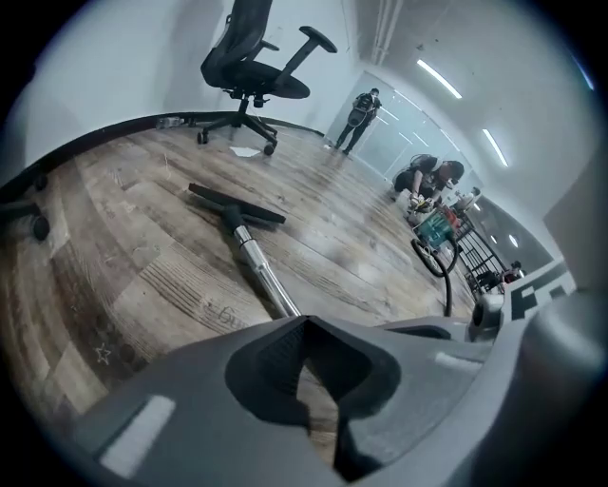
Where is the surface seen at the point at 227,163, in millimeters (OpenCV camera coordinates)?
(-355, -360, 534)

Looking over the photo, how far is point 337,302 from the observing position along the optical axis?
347 millimetres

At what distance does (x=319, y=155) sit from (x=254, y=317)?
1666 mm

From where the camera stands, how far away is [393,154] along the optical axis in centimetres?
358.0

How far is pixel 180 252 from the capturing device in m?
0.244

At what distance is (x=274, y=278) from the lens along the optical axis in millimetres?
261

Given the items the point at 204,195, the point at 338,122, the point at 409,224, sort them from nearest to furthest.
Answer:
the point at 204,195 → the point at 409,224 → the point at 338,122

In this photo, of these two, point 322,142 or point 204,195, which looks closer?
point 204,195

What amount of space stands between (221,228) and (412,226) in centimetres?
175.8

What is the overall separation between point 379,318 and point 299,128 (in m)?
3.590

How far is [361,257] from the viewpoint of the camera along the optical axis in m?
0.527

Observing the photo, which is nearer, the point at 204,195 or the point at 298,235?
the point at 204,195

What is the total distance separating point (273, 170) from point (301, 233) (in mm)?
424

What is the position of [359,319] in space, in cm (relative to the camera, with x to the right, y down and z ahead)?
(13.6, 19.7, 34.4)

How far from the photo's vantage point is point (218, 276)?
0.256m

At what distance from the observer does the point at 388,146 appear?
3512mm

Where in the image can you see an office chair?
(251, 67)

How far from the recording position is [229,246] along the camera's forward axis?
0.308m
